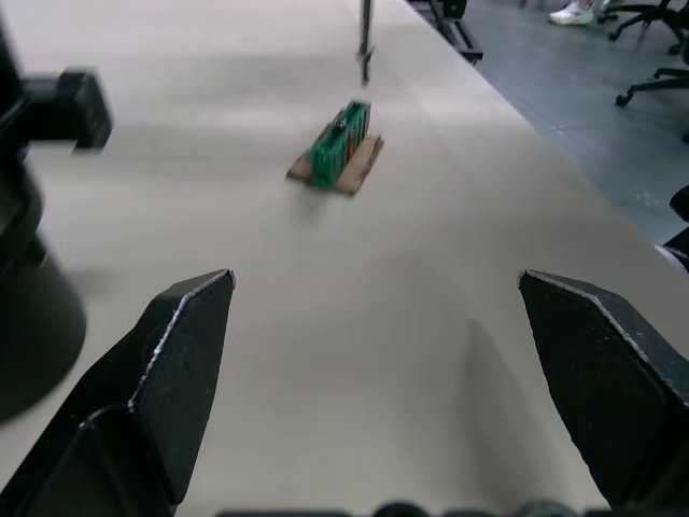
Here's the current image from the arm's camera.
**Question:** What distance separates point (180, 359) from point (342, 476) (millimeters)? Tell me briefly.
**Answer:** ~50 mm

**Question:** Out of point (590, 327) and point (30, 396), which is closer in? Answer in a sentence.
**Answer:** Pretty sure it's point (590, 327).

**Question:** Distance from point (416, 437) to point (362, 394) (millimeters)? Tell me briefly.
**Answer:** Looks like 17 mm.

